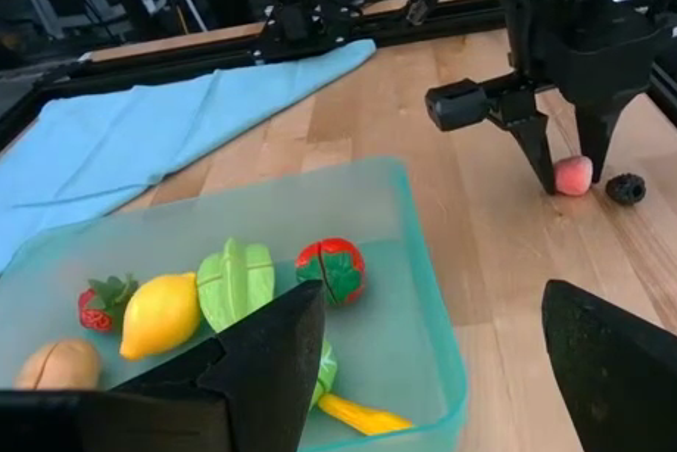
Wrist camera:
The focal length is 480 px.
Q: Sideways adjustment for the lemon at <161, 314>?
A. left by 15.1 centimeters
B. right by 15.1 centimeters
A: A. left by 15.1 centimeters
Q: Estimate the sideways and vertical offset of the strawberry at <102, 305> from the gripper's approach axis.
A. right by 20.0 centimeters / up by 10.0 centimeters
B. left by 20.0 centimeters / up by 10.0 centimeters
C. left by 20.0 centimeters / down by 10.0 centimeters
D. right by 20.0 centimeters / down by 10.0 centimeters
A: C. left by 20.0 centimeters / down by 10.0 centimeters
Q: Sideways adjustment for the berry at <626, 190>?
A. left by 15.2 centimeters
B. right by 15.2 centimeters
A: B. right by 15.2 centimeters
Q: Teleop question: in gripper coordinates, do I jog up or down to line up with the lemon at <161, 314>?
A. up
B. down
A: B. down
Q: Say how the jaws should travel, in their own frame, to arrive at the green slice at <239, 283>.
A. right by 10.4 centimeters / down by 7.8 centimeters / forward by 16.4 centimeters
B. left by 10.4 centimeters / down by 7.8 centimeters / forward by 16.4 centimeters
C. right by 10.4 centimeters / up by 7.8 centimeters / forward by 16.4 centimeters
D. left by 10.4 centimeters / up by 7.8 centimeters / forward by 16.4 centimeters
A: B. left by 10.4 centimeters / down by 7.8 centimeters / forward by 16.4 centimeters
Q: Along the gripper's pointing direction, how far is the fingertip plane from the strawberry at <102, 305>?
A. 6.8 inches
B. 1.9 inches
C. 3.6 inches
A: A. 6.8 inches
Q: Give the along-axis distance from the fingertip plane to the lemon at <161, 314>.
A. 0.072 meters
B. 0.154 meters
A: B. 0.154 meters
